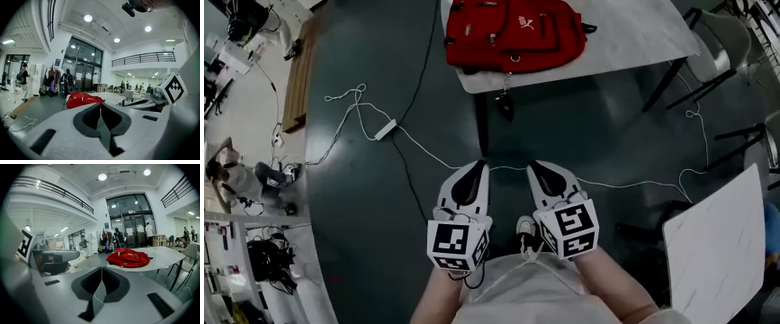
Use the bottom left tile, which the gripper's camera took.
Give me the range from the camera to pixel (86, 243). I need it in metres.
The depth is 3.533 m.

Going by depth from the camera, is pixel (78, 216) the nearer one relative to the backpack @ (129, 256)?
no

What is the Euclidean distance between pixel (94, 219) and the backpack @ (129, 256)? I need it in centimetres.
approx 345.4 cm

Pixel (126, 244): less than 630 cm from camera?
yes

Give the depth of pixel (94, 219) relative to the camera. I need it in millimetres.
Looks like 3223 mm.

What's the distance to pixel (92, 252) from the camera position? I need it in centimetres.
About 360.9 cm.

